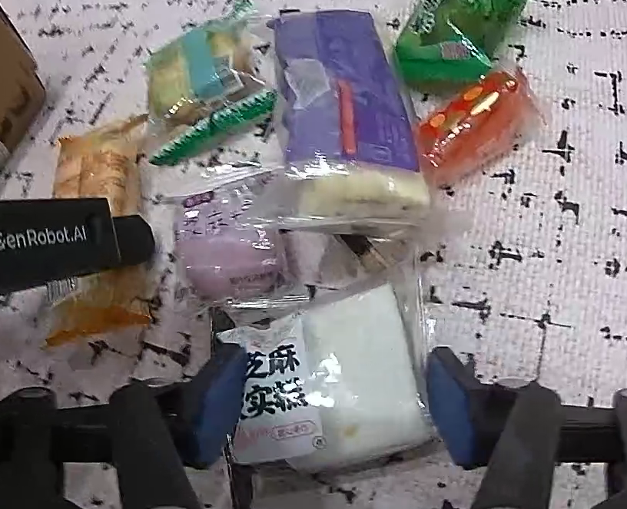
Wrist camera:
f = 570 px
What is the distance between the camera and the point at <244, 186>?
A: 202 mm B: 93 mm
A

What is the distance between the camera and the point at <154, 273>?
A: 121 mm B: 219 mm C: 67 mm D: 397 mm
B

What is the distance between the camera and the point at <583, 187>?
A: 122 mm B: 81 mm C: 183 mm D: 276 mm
C

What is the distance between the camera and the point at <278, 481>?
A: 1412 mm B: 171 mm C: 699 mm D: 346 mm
B

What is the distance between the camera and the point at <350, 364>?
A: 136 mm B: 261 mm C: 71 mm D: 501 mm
A

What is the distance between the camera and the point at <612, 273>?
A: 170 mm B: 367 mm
A

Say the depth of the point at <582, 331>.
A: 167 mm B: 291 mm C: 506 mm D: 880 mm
A

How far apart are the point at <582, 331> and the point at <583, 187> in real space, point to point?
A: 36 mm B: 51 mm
B

